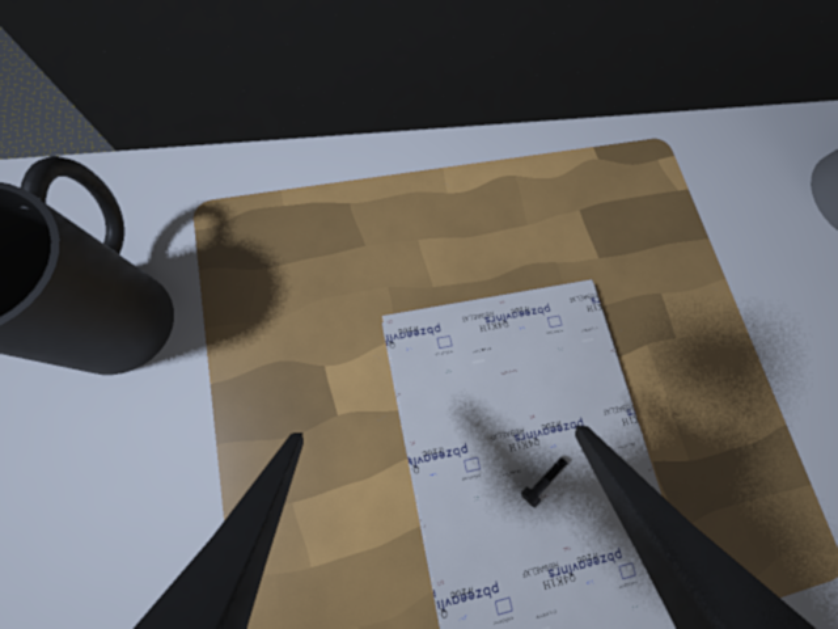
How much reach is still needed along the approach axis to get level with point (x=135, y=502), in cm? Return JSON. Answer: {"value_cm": 7.5}
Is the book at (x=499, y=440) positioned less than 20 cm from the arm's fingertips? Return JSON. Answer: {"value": true}
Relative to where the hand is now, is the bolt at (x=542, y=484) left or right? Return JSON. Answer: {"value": "right"}
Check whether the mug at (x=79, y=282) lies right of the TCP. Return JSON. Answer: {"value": false}
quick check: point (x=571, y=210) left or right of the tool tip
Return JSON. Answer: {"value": "right"}
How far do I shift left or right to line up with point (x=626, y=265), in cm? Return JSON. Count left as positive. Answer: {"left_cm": -15.5}
